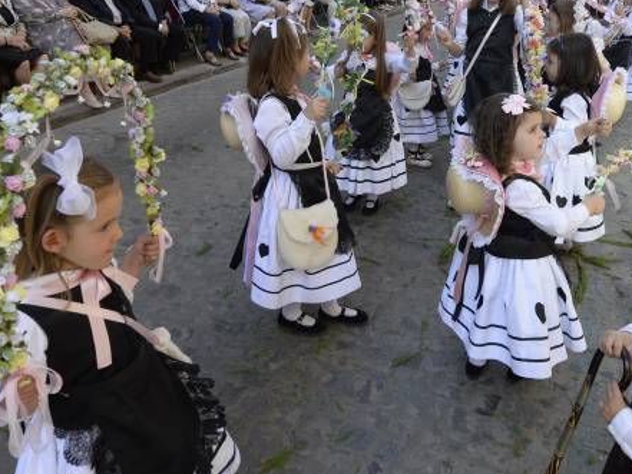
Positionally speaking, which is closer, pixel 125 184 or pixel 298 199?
pixel 298 199

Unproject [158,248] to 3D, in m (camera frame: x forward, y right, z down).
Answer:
(2.22, -0.55, 0.03)

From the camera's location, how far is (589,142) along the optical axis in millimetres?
4204

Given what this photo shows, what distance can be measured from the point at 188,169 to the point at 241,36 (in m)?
5.08

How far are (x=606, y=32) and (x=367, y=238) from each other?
4.10 m

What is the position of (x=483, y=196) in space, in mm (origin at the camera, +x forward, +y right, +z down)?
(2637, 730, -177)

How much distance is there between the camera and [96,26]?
24.6 feet

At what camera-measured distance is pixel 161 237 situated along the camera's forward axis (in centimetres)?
222

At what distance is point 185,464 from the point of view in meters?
2.02

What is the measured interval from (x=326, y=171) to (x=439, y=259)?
143 cm

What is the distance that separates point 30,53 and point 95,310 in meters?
5.86

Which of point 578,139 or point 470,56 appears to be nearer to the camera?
point 578,139

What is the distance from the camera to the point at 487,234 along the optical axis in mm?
2761

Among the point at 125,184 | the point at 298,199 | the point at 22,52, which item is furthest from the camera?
the point at 22,52

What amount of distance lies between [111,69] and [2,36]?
5.37 m

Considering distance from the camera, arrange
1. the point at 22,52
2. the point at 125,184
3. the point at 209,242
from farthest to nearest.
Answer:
the point at 22,52 > the point at 125,184 > the point at 209,242

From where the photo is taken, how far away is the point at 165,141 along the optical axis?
6.54 m

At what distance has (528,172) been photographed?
8.75ft

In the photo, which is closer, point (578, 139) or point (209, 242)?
point (578, 139)

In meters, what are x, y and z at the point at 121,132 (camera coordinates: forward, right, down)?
(6.72, -2.09, -1.14)

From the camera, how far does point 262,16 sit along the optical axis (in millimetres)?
10248

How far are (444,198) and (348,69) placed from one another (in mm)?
1616

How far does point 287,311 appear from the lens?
349 centimetres
